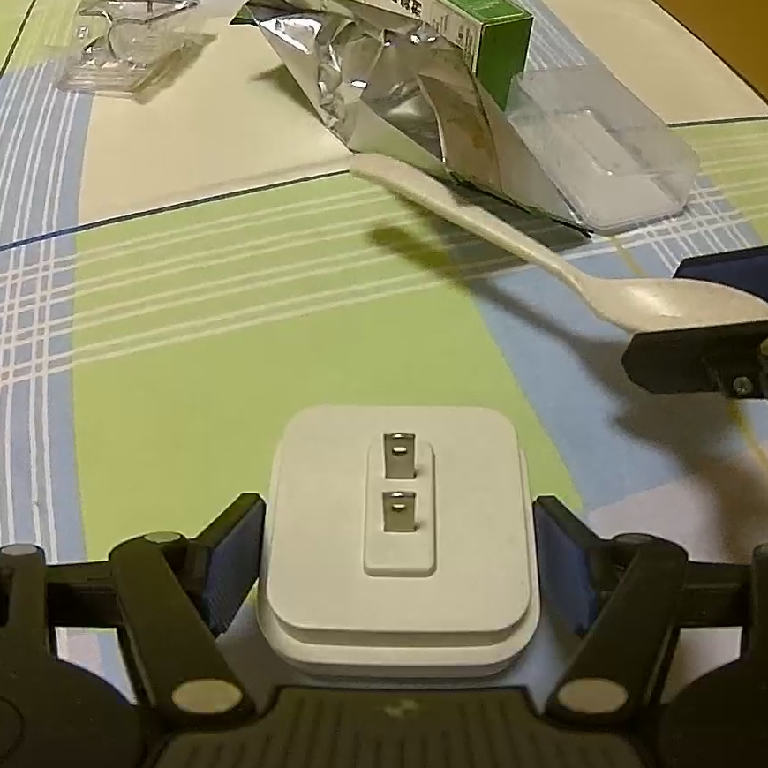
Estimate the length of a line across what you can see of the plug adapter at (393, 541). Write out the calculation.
Physical span ≈ 5.6 cm
Endpoints: (265, 541), (534, 543)
Span in pixels = √((534 − 265)² + (543 − 541)²) = 269 px
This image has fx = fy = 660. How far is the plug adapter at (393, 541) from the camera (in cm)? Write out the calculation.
Depth = focal length × physical span ÷ span in pixels = 660 × 5.6 ÷ 269 = 13.7 cm
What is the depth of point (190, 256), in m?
0.25
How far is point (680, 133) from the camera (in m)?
0.32
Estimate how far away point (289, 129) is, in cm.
30.0
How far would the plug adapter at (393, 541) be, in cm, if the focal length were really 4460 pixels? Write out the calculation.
Depth = focal length × physical span ÷ span in pixels = 4460 × 5.6 ÷ 269 = 92.8 cm
